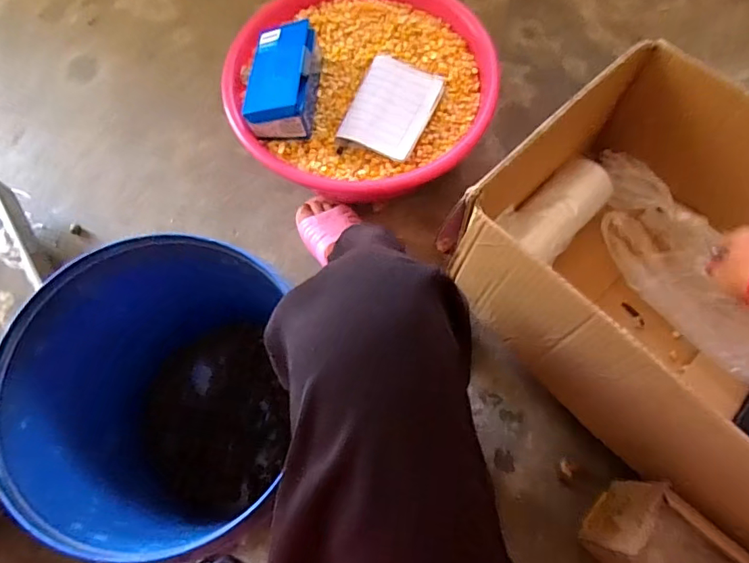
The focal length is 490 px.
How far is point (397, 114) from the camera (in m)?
0.64
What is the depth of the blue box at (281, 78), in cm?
63.6
